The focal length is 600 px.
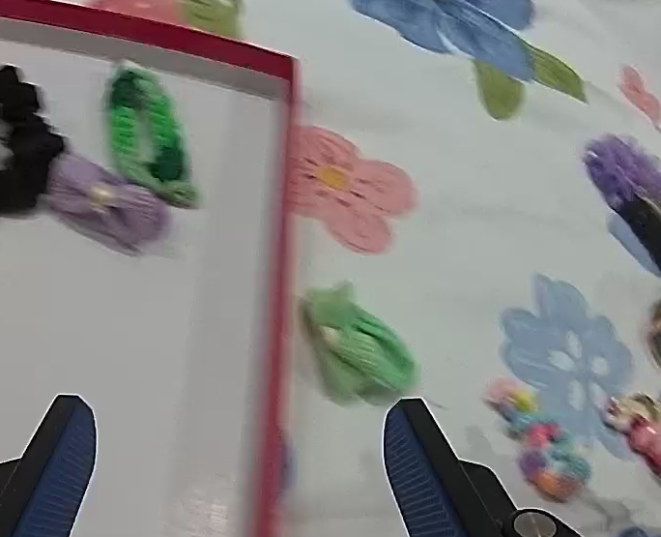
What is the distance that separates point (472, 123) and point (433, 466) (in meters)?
0.33

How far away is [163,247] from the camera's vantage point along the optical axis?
0.24 meters

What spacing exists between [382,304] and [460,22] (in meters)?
0.30

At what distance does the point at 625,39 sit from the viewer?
608mm

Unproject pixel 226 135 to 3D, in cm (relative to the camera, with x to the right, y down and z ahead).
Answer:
(-5.2, -6.7, 29.2)

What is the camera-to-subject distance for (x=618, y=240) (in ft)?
1.28

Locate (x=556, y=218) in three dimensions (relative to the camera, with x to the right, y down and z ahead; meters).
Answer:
(0.148, -0.032, 0.369)

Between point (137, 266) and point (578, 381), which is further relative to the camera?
point (578, 381)

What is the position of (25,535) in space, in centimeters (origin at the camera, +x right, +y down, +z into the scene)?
(-4.2, 3.9, 7.0)

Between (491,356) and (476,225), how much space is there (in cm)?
8.2

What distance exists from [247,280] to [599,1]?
586 mm

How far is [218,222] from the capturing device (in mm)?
258

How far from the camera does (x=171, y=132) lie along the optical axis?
26.7cm

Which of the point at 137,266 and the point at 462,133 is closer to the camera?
the point at 137,266

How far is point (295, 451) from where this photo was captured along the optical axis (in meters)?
0.21

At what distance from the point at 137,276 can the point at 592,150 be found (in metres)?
0.38

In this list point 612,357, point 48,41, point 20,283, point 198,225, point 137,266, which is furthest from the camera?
point 612,357

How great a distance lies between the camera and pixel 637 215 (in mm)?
419

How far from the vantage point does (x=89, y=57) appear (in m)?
0.29

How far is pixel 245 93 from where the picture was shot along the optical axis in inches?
12.51

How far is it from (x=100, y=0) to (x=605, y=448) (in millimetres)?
378

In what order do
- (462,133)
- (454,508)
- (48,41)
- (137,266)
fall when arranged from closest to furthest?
(454,508) < (137,266) < (48,41) < (462,133)

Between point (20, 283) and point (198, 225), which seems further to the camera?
point (198, 225)
